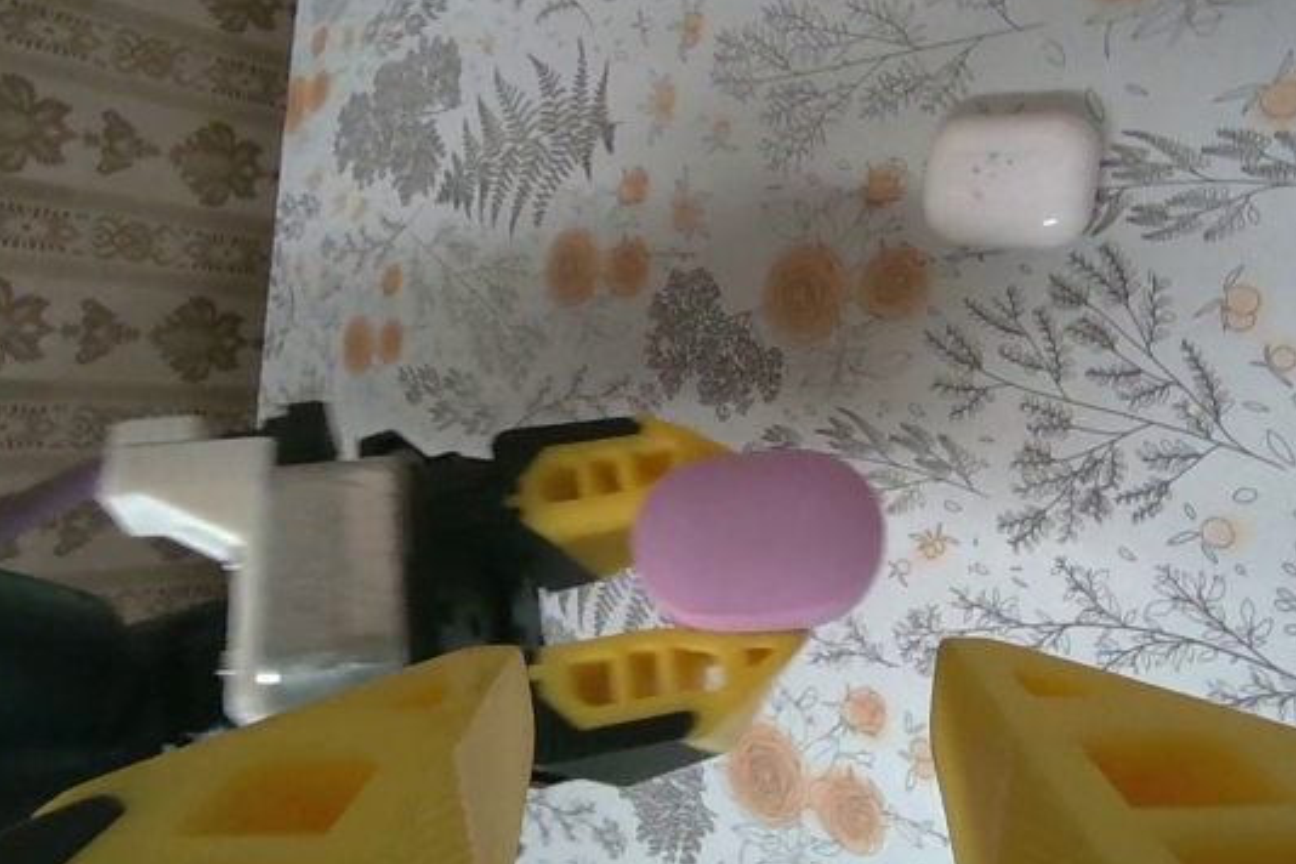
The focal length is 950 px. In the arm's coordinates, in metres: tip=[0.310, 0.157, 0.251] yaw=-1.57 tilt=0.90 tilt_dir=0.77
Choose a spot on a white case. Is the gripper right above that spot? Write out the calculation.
White case: pixel (1013, 168)
Where the gripper would land: (1275, 540)
Gap right in the image ≈ -0.060 m
Gap up in the image ≈ 0.119 m
Image right, in the arm's axes = (cos(yaw), sin(yaw)) = (cos(-1.57), sin(-1.57)) = (0.001, -1.000)
Image up, in the arm's axes = (-sin(yaw), cos(yaw)) = (1.000, 0.001)
Move = gap right × image right + gap up × image up = -0.060 × (0.001, -1.000) + 0.119 × (1.000, 0.001) = (0.119, 0.060) m
Target = tip + move = (0.310, 0.157) + (0.119, 0.060) = (0.429, 0.217) m
Distance to move = √(0.119² + 0.060²) = 0.133 m
Lined up (within 0.02 m)? 0.133 ≥ 0.02, so no
